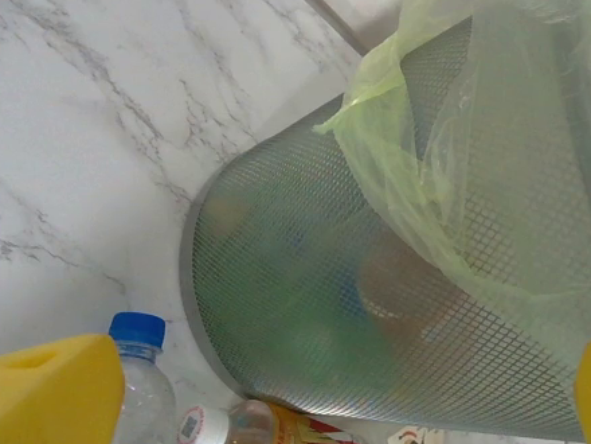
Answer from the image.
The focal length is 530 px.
Would at least one of these be false in the camera view: 'the blue-capped bottle @ (136,405) is left of the gripper', 'the gripper is right of the blue-capped bottle @ (136,405)'? no
If the camera pans left, does the blue-capped bottle @ (136,405) leave the frame earlier or later than whatever is at the centre right now? later
Sliding the pale-green liner bag @ (505,82) straight sideways out of the frame, which way is the shorter trip, right or left? right
